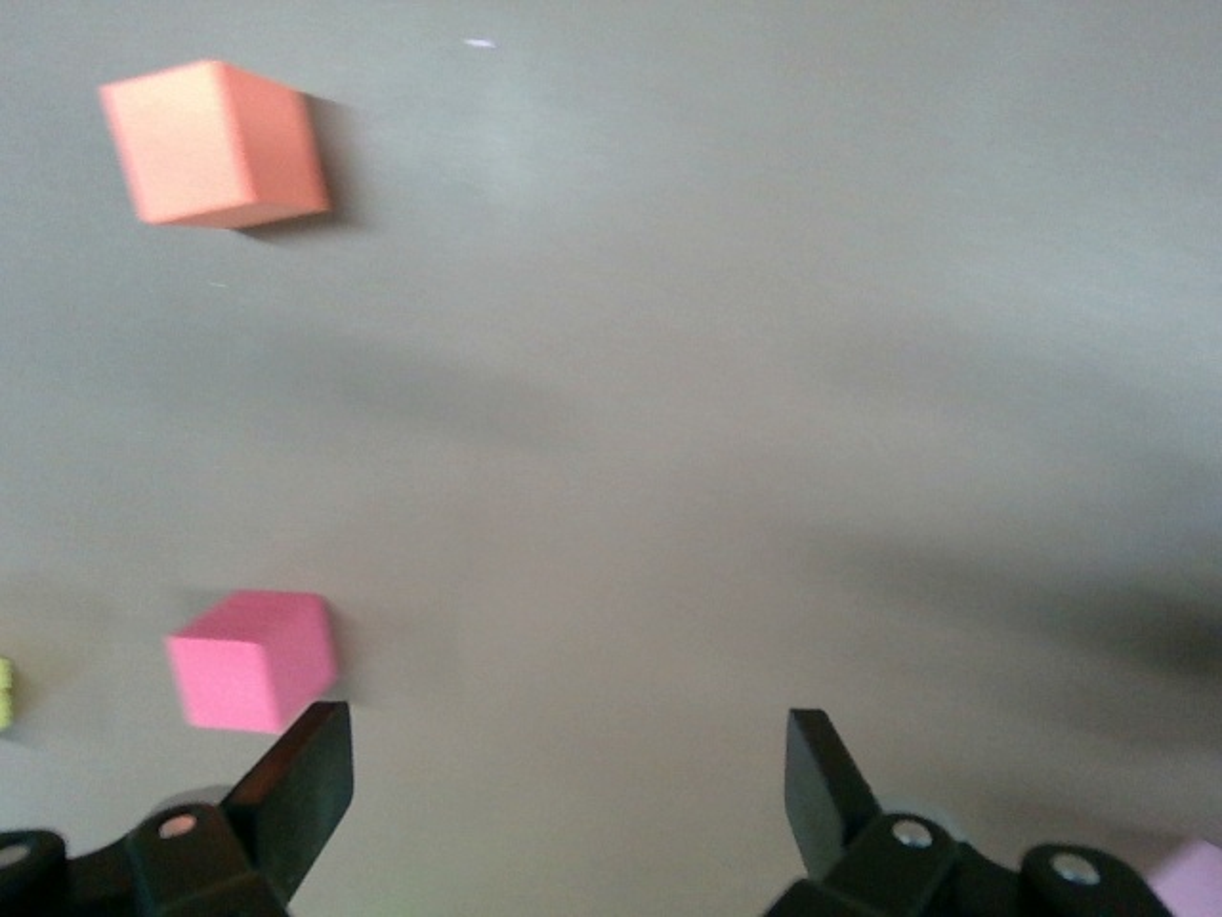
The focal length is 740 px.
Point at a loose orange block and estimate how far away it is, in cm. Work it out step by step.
Position in the image: (214, 144)
Opposite edges: (123, 170), (314, 124)
Size in pixels = √((314 - 123)² + (170 - 124)²) = 196 px
True size ≈ 9.2 cm
Distance from the camera = focal length · true size / size in pixels = 740 · 9.2 / 196 = 34.7 cm
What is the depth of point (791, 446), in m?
0.384
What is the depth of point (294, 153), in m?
0.369
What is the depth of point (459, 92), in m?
0.364
